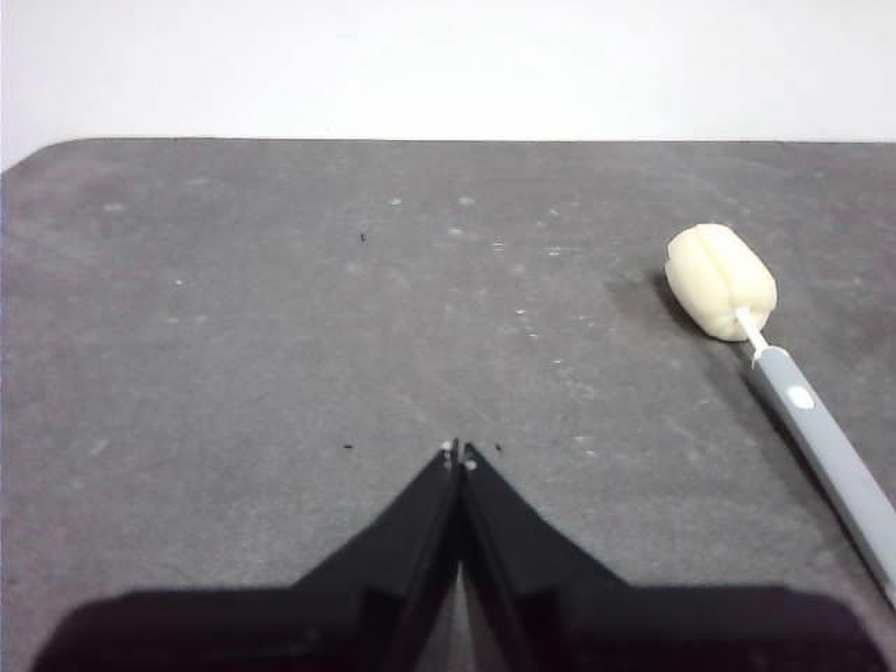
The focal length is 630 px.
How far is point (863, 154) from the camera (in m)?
0.741
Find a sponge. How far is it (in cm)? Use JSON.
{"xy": [717, 276], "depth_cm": 38.8}
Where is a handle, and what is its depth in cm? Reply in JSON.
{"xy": [857, 496], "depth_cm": 27.3}
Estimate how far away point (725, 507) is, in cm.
28.2
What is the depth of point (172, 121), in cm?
69.0
